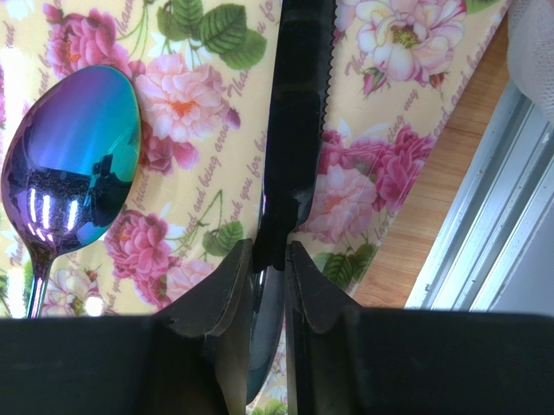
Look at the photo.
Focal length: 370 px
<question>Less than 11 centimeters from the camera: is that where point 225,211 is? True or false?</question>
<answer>False.</answer>
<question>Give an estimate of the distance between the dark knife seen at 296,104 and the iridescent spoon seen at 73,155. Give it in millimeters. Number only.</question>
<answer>76</answer>
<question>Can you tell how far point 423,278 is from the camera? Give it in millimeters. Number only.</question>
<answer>167</answer>
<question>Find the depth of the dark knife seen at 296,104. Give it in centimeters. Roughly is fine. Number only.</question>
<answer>13</answer>
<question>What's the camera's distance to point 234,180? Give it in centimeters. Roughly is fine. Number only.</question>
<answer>14</answer>
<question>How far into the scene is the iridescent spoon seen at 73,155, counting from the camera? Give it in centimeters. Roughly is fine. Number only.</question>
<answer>12</answer>
